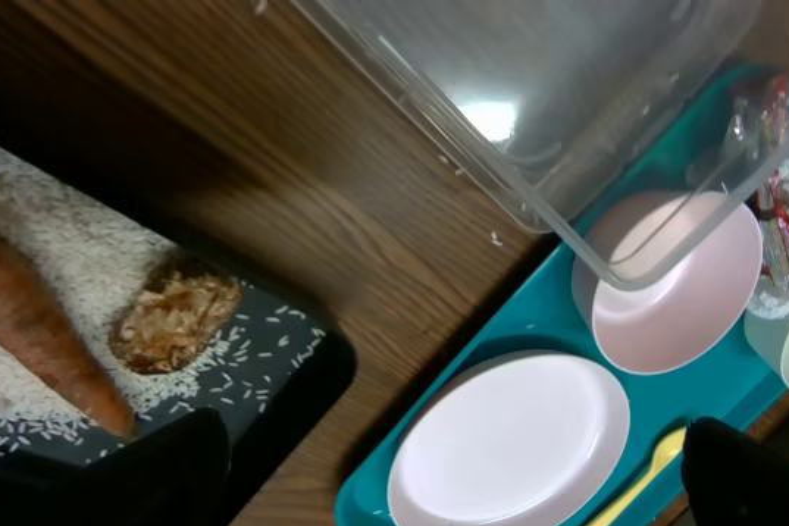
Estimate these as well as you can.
Q1. I want to know the distance between the gripper fingertips and the pink bowl at (658, 323).
A1. 27.4 centimeters

